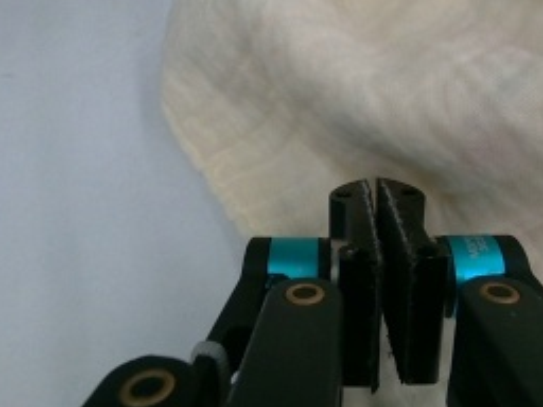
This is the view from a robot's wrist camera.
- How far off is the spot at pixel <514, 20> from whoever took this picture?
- roughly 128 millimetres
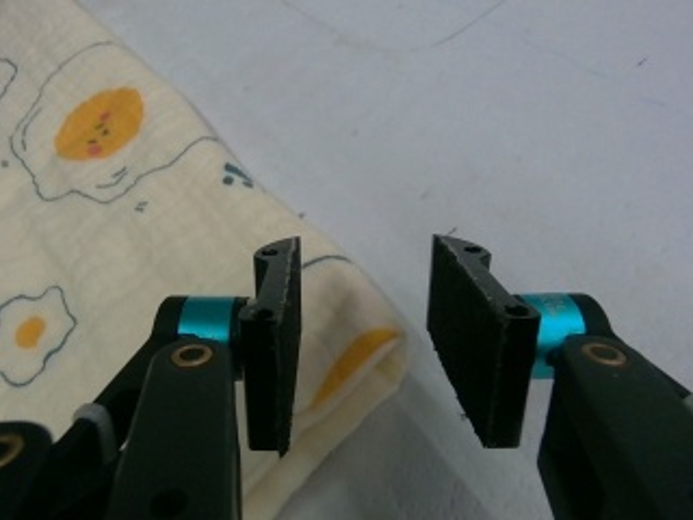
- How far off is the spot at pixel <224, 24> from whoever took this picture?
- roughly 197 millimetres
